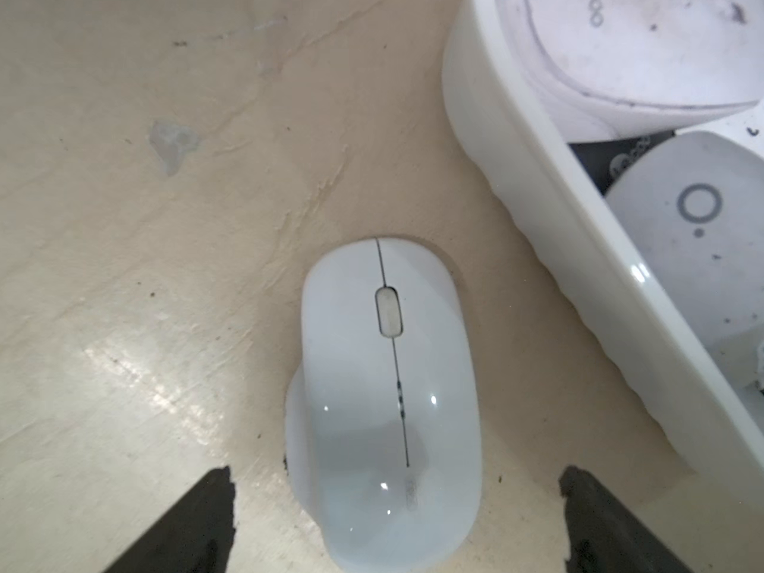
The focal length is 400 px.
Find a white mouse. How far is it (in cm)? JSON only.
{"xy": [384, 431], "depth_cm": 12.5}
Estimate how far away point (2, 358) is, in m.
0.131
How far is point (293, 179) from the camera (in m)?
0.151
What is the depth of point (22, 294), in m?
0.133
